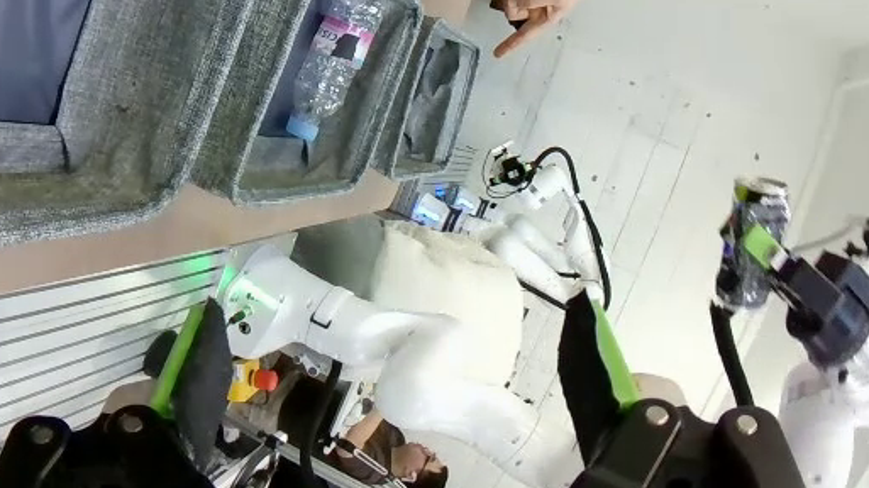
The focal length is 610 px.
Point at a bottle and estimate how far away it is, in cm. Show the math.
Pixel: (348, 27)
Edge pixels: (312, 49), (356, 70)
Size in pixels = sqrt((356 - 312)^2 + (70 - 49)^2) = 49 px
Real size: about 4.9 cm
Distance from the camera = focal length * real size / size in pixels = 610 * 4.9 / 49 = 61.0 cm
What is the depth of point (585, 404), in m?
0.12
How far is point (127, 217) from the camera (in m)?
0.32
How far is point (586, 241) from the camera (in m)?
2.05
